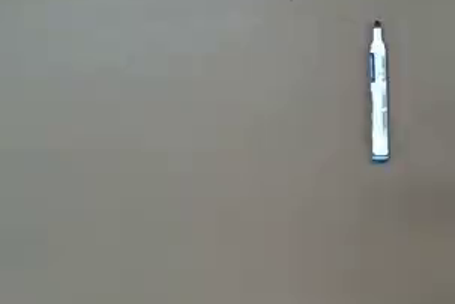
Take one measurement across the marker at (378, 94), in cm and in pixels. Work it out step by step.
Actual span: about 13.5 cm
Edge pixels: (376, 21), (380, 161)
Apparent span = sqrt((380 - 376)^2 + (161 - 21)^2) = 140 px
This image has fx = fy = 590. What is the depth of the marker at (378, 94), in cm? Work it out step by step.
Distance from the camera = focal length * actual span / apparent span = 590 * 13.5 / 140 = 56.9 cm
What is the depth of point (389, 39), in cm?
56.3
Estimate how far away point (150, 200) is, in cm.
60.2
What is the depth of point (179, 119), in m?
0.587
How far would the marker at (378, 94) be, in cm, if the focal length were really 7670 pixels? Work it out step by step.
Distance from the camera = focal length * actual span / apparent span = 7670 * 13.5 / 140 = 739.6 cm
